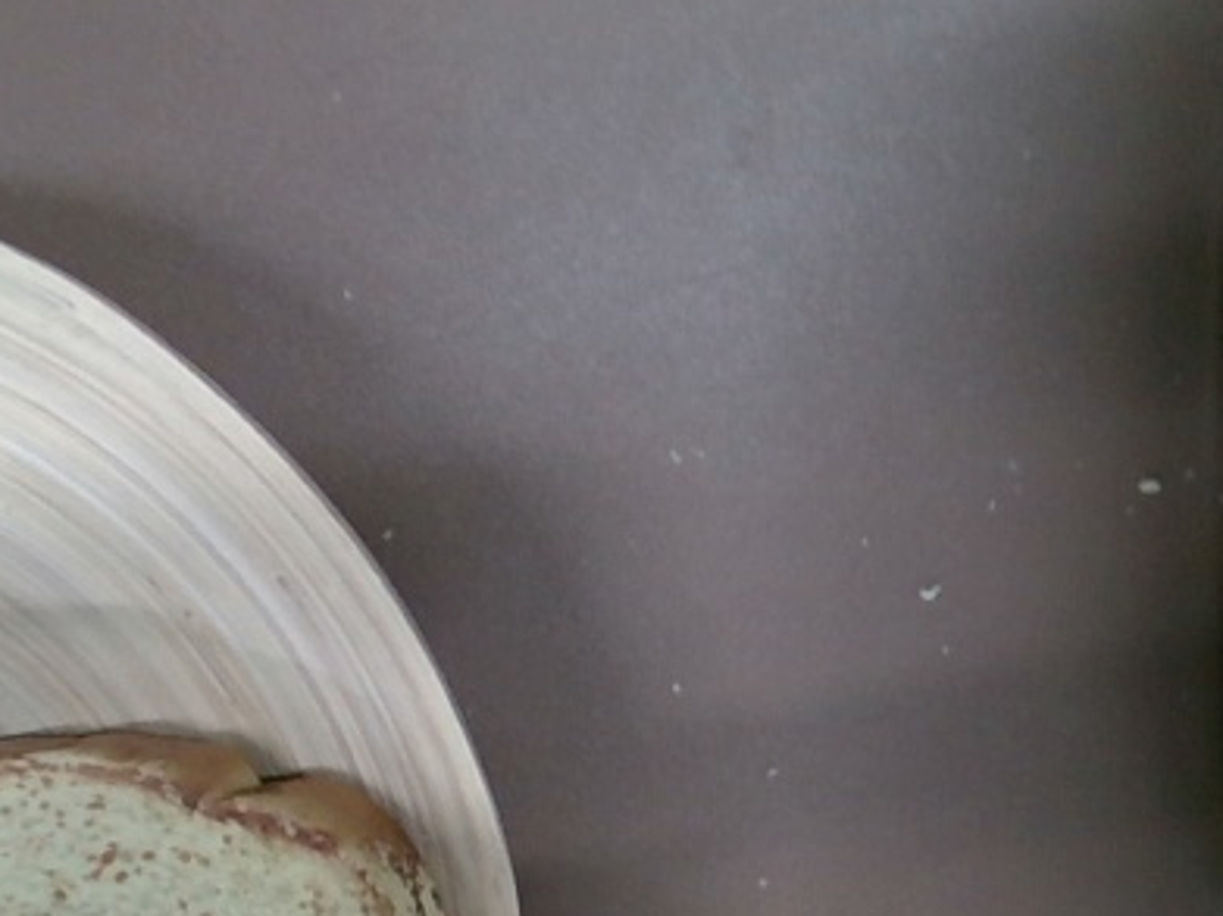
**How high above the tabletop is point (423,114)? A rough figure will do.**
Roughly 0.00 meters

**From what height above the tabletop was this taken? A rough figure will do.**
Roughly 0.24 meters

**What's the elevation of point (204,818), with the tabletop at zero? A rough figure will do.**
Roughly 0.05 meters

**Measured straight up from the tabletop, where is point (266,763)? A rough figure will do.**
Roughly 0.03 meters

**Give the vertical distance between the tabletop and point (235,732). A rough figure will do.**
Roughly 0.03 meters

